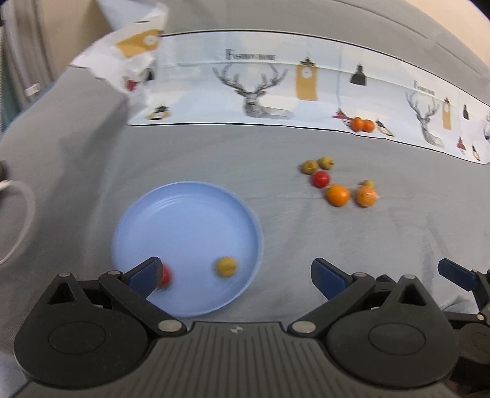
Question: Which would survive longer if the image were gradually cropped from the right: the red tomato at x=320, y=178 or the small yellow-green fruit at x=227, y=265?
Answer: The small yellow-green fruit.

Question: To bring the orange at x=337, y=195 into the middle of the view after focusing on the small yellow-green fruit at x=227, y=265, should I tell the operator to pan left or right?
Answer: Right.

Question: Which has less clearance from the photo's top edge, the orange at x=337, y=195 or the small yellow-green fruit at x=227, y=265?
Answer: The orange.

